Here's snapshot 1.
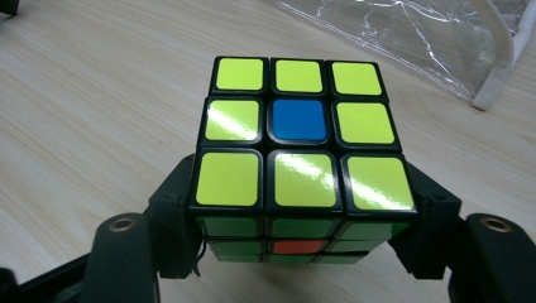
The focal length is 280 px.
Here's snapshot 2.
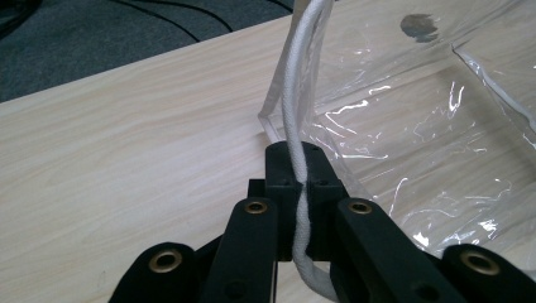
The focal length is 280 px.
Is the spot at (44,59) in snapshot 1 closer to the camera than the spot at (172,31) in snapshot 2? Yes.
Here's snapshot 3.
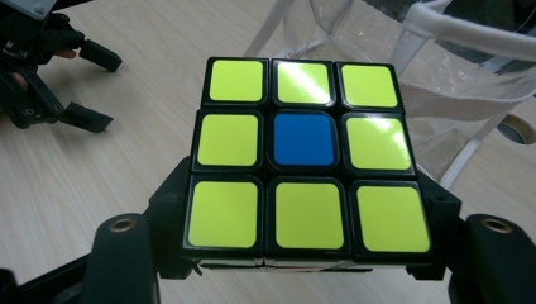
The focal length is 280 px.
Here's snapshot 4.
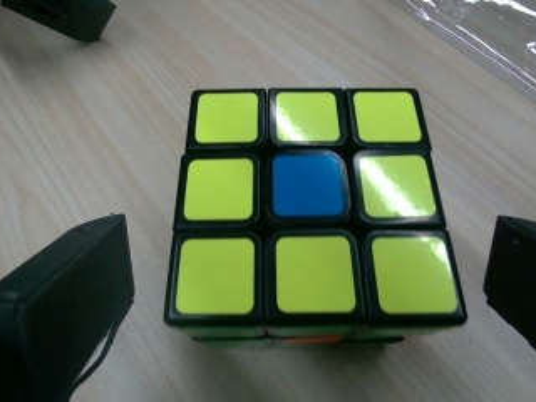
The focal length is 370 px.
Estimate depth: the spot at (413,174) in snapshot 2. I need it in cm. 28.2 cm.
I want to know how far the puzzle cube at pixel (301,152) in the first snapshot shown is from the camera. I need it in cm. 6.5 cm.
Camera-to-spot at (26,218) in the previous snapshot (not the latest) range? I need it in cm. 23.5 cm.
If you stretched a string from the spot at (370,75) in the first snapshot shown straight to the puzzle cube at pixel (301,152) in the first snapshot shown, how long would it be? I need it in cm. 3.3 cm.
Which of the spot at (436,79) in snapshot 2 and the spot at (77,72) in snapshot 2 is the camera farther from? The spot at (77,72) in snapshot 2.
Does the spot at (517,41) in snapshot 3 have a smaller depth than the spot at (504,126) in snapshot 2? Yes.
